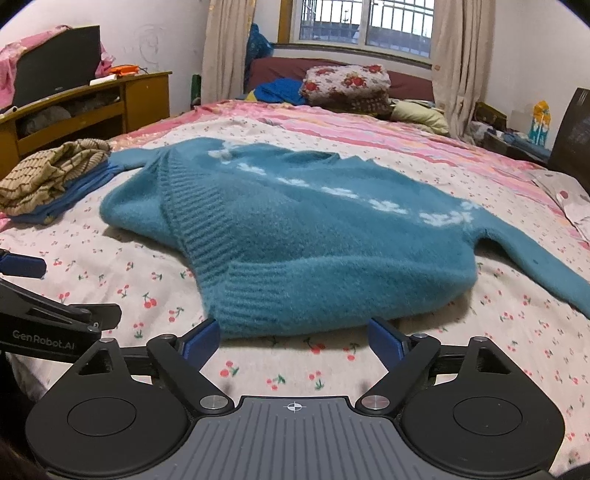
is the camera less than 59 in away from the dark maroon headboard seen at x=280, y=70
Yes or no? No.
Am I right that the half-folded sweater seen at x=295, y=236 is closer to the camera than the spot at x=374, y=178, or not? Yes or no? Yes.
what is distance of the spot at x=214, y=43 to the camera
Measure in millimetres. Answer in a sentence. From the lens, the spot at x=214, y=43 is about 1771 mm away.
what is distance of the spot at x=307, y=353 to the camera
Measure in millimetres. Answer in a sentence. The spot at x=307, y=353 appears at a camera distance of 201 mm.
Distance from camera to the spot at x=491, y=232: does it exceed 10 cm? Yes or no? Yes.
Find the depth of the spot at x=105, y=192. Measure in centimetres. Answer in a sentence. From where the picture was taken, the spot at x=105, y=192 is about 37.7 cm away.
